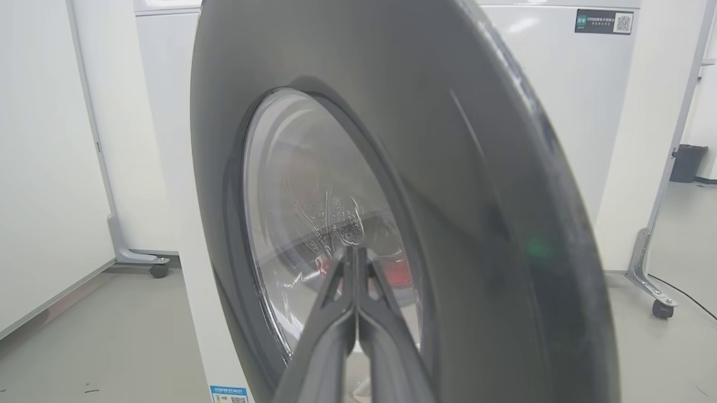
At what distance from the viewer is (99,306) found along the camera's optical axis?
80.9cm

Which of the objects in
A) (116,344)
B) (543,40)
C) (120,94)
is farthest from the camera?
(120,94)

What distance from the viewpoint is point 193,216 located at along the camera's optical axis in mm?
441

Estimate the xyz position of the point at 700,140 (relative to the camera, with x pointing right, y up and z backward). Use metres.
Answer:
(2.147, 0.384, -2.083)

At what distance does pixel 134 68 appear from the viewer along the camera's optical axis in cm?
89.0

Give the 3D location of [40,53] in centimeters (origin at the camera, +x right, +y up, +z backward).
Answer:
(-75.0, 35.1, -75.7)

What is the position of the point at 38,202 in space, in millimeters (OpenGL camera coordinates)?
(-783, -1, -776)

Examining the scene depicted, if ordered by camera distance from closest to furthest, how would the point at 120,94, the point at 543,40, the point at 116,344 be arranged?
the point at 543,40 < the point at 116,344 < the point at 120,94

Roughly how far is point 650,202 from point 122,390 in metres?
1.404

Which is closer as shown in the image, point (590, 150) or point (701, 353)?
point (590, 150)

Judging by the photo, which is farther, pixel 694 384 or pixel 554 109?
pixel 694 384

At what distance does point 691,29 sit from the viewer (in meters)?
0.773

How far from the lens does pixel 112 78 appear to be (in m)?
0.896

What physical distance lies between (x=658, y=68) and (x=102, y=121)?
1474 millimetres

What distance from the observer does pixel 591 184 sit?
16.05 inches

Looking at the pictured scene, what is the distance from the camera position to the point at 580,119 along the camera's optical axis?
1.281 ft

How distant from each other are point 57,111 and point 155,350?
25.52 inches

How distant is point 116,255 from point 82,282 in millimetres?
161

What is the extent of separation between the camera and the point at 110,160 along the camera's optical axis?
96.9cm

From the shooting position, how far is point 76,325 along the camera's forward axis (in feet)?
2.392

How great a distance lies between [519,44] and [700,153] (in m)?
2.615

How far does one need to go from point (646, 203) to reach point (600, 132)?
2.723 ft

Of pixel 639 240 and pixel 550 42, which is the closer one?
pixel 550 42
